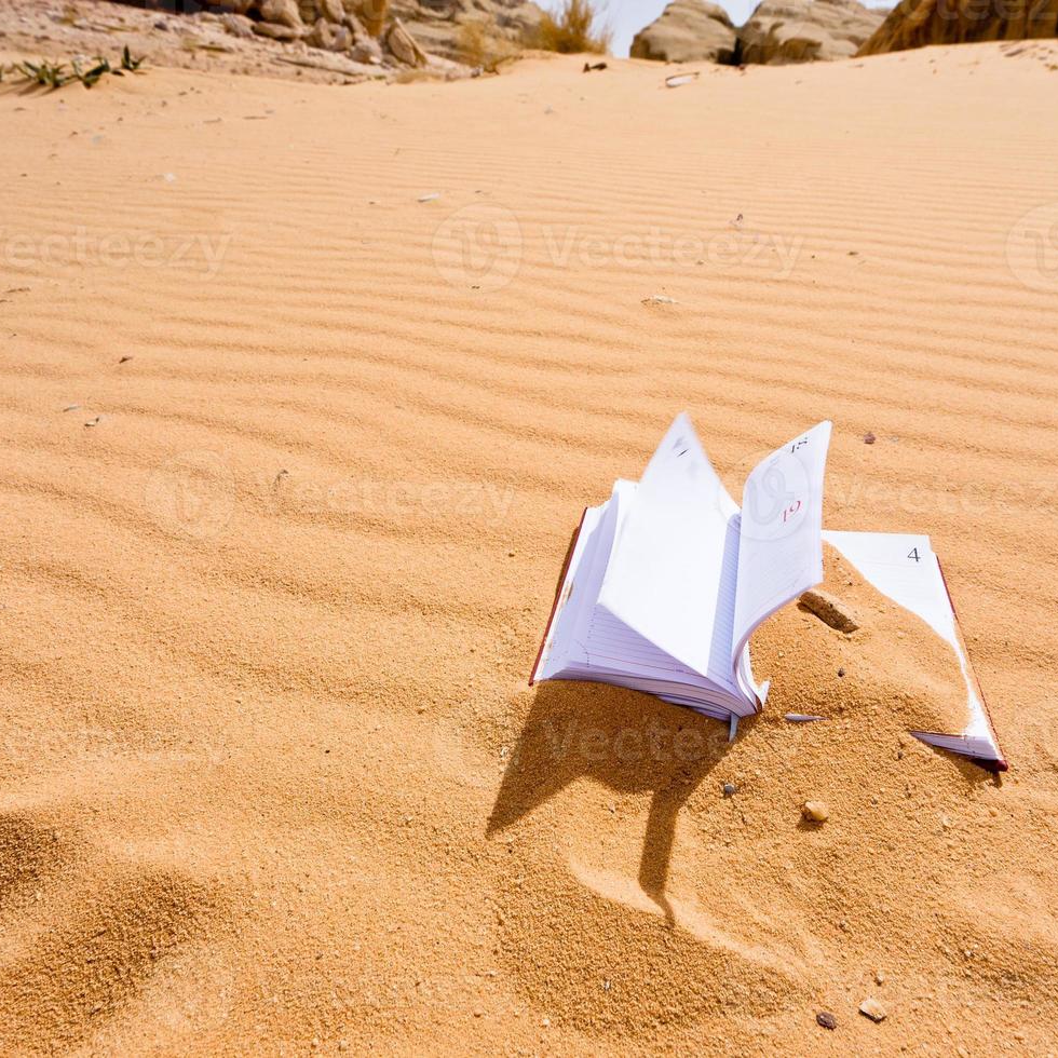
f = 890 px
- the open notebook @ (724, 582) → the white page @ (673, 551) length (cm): 4.5
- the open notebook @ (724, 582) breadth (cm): 27.1
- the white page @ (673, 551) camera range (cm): 63.3
